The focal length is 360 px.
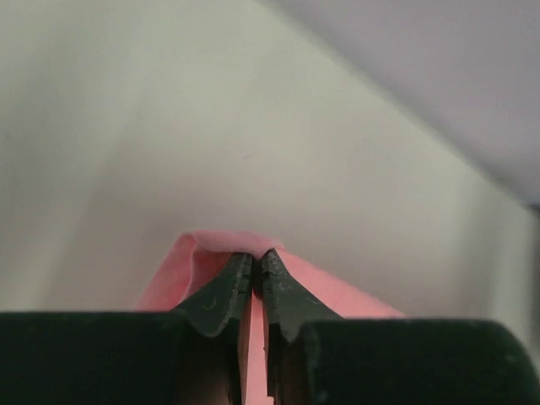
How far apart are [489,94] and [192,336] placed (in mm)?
589

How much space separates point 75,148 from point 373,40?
0.396 meters

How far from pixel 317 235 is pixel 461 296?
28.4cm

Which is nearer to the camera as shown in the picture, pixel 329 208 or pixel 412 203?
pixel 329 208

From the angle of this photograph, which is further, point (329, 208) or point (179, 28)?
point (329, 208)

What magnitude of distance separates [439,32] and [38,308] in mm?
534

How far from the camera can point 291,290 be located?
9.6cm

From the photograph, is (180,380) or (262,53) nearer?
(180,380)

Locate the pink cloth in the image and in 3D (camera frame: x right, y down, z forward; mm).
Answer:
(214, 245), at (-24, 19, 159)

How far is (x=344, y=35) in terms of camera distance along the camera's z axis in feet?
1.646

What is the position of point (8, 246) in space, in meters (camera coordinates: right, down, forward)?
(-0.235, 0.040, 0.317)

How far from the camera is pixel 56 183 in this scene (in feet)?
1.121

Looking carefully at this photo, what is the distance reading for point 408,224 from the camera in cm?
54.4

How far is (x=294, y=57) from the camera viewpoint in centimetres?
49.6

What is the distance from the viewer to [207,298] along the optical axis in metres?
0.090

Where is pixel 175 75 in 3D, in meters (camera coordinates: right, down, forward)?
(-0.109, -0.146, 0.414)

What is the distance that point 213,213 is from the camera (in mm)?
408

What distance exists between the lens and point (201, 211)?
0.403 metres
